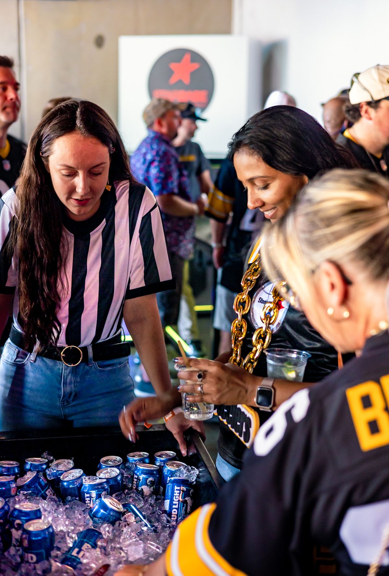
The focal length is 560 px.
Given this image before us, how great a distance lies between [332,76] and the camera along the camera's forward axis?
4.59 meters

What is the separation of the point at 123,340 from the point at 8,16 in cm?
561

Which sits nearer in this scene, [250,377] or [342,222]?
[342,222]

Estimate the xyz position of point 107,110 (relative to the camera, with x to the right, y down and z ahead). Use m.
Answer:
(-1.03, -2.10, 6.55)

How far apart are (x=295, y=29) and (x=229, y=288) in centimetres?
344

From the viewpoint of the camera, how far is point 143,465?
4.64 ft

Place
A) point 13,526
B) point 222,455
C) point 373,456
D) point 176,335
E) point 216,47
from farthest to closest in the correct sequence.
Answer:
point 216,47 > point 176,335 > point 222,455 > point 13,526 > point 373,456

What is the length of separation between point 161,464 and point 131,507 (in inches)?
7.1

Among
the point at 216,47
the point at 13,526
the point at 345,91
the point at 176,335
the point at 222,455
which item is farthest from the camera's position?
the point at 216,47

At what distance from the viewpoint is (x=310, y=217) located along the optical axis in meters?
0.86

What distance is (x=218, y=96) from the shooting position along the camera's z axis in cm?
582

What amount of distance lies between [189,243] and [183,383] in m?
3.01

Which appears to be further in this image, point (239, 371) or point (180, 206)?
point (180, 206)

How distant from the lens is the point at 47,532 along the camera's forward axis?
43.6 inches

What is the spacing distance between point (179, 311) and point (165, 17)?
3.63 meters

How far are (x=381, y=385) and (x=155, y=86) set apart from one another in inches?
222

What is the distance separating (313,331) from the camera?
1346 mm

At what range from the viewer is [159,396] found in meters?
1.57

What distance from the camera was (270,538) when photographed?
2.43 ft

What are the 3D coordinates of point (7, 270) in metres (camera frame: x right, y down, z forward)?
(-0.55, -0.05, 1.65)

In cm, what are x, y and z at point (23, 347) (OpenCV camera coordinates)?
(-52, 18, 168)

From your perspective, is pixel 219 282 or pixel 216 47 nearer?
pixel 219 282

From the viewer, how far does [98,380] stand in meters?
1.69
